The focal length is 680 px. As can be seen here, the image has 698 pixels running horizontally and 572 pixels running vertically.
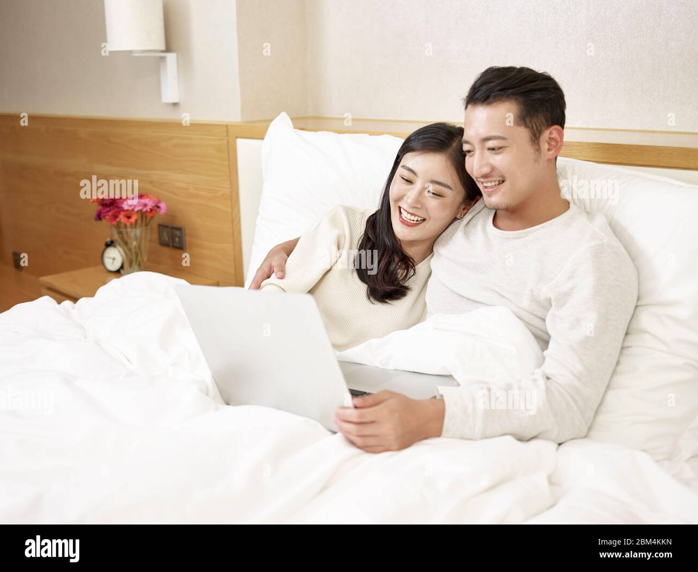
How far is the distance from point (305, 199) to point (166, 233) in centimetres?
92

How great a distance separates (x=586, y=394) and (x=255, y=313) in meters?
0.53

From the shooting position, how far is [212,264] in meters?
2.40

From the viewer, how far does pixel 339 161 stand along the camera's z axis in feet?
5.69

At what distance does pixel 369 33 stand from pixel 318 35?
0.74 feet

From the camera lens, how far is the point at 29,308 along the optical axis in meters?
1.63

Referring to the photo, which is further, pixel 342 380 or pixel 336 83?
pixel 336 83

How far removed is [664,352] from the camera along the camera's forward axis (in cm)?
114

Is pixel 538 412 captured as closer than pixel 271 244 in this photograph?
Yes

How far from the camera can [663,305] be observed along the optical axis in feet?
3.79

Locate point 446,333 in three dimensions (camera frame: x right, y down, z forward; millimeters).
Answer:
(170, 83, 1191)

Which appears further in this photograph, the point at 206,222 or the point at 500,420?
the point at 206,222

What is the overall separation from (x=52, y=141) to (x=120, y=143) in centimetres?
56

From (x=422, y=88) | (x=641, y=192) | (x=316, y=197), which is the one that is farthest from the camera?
(x=422, y=88)

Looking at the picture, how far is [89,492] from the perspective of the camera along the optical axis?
0.85 meters

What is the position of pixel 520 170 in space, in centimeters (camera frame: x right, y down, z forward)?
(31, -21, 123)

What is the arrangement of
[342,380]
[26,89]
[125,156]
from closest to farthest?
[342,380], [125,156], [26,89]

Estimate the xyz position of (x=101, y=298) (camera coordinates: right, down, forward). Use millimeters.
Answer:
(-622, 30, 1707)

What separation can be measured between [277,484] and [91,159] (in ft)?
7.42

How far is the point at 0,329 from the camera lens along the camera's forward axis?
151cm

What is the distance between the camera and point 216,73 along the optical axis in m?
2.27

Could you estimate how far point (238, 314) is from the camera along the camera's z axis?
3.43ft

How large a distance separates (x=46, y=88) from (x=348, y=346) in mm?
2389
